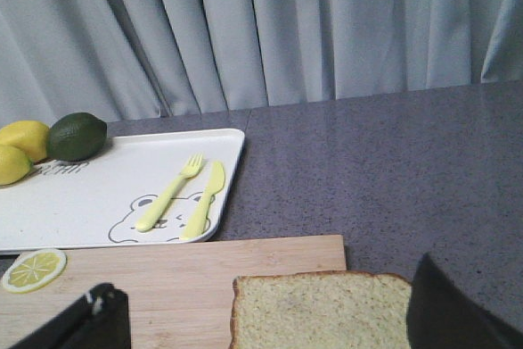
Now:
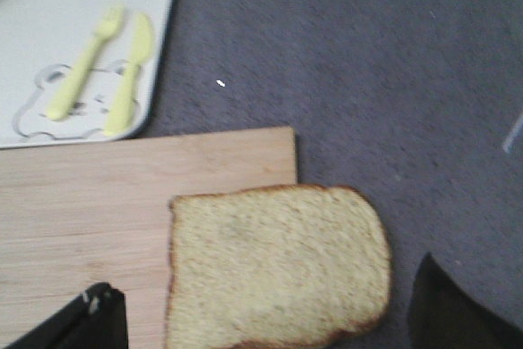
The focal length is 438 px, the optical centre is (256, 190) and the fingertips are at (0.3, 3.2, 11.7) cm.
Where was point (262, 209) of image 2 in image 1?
[316, 288]
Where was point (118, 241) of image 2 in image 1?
[185, 317]
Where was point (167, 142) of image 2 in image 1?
[233, 244]
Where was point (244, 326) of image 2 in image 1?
out of view
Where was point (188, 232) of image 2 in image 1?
[249, 304]
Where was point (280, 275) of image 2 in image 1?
[333, 342]
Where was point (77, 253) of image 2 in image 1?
[148, 325]
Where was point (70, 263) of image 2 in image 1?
[142, 333]
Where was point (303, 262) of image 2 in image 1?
[355, 333]
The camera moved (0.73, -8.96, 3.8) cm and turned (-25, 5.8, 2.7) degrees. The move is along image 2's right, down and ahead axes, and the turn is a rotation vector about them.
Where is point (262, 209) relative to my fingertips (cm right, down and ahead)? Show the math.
In image 1: (316, 288)
Lens distortion: small
Corrected for the turn = (316, 288) rotated by (25, -5.8, -2.7) degrees = (271, 92)
Disparity in y = 92 − 209 = -117 px
Pixels from centre = 92 − 190 = -98 px
Depth = (focal length × move down − pixels from centre × move ahead) ÷ disparity = (438 × (-8.96) − (-98) × 3.8) ÷ (-117) = (-3924.48 − (-372.4)) ÷ (-117) = -3552.08 ÷ (-117) = 30.4 cm
Right of the camera = (x − centre x) × depth ÷ focal length = (262 − 256) × 30.4 ÷ 438 = 0.4 cm
Down from the camera = (y − centre y) × depth ÷ focal length = (209 − 190) × 30.4 ÷ 438 = 1.3 cm
Offset = (right, down, depth) − fingertips = (0.4, 1.3, 30.4) − (0.3, 3.2, 11.7) = (0.1, -1.9, 18.7) cm
Between the fingers? no
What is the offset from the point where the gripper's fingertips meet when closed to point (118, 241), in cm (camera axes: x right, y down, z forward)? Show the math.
In image 1: (185, 317)
Lens distortion: small
Corrected for the turn = (185, 317) rotated by (25, -5.8, -2.7) degrees = (142, 127)
Disparity in y = 127 − 241 = -114 px
Pixels from centre = 127 − 190 = -63 px
Depth = (focal length × move down − pixels from centre × move ahead) ÷ disparity = (438 × (-8.96) − (-63) × 3.8) ÷ (-114) = (-3924.48 − (-239.4)) ÷ (-114) = -3685.08 ÷ (-114) = 32.3 cm
Right of the camera = (x − centre x) × depth ÷ focal length = (118 − 256) × 32.3 ÷ 438 = -10.2 cm
Down from the camera = (y − centre y) × depth ÷ focal length = (241 − 190) × 32.3 ÷ 438 = 3.8 cm
Offset = (right, down, depth) − fingertips = (-10.2, 3.8, 32.3) − (0.3, 3.2, 11.7) = (-10.5, 0.6, 20.6) cm
Between the fingers? no
